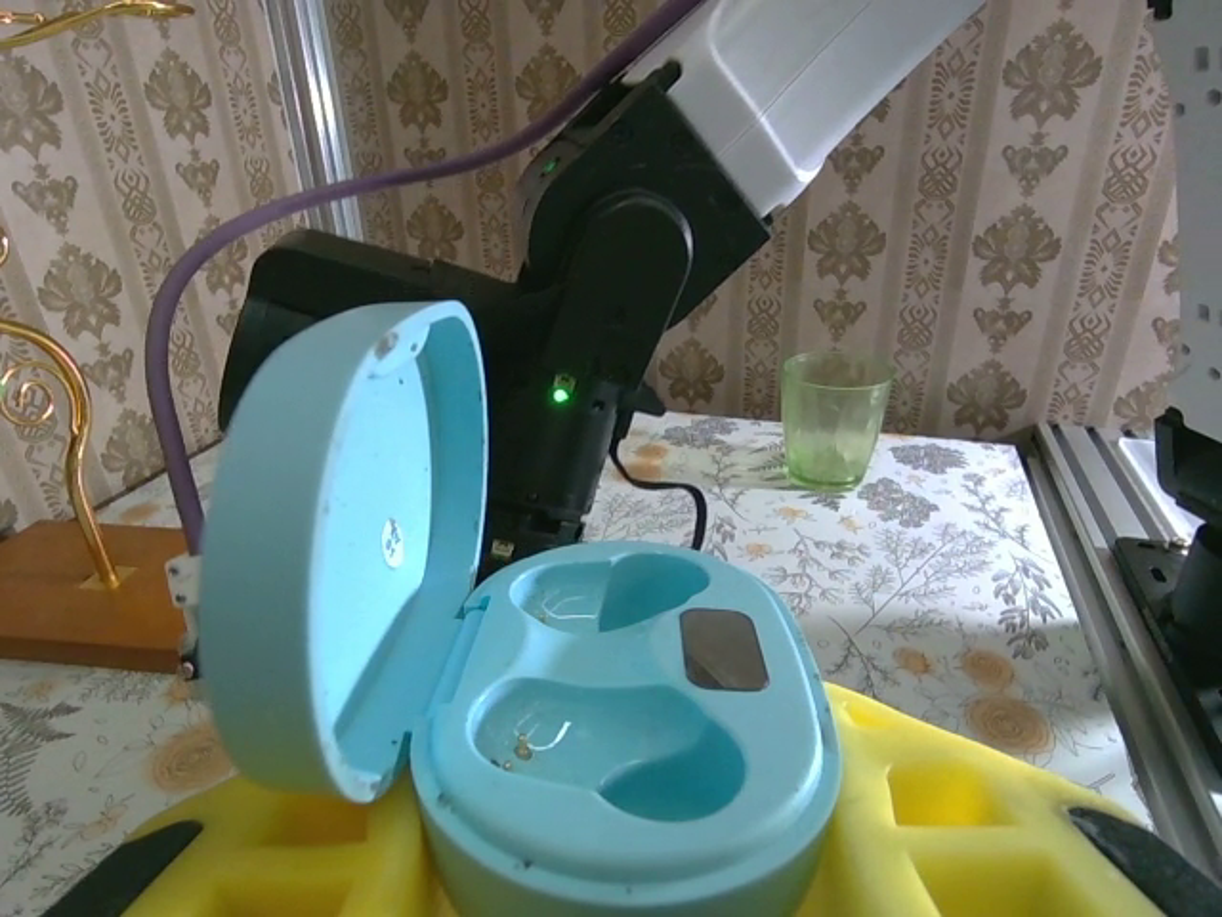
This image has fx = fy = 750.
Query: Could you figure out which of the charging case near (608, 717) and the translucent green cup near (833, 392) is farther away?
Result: translucent green cup
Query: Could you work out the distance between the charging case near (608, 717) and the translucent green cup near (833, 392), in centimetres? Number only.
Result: 49.3
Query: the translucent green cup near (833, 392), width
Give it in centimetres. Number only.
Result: 7.2
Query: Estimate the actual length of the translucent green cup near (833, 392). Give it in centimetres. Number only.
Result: 11.1
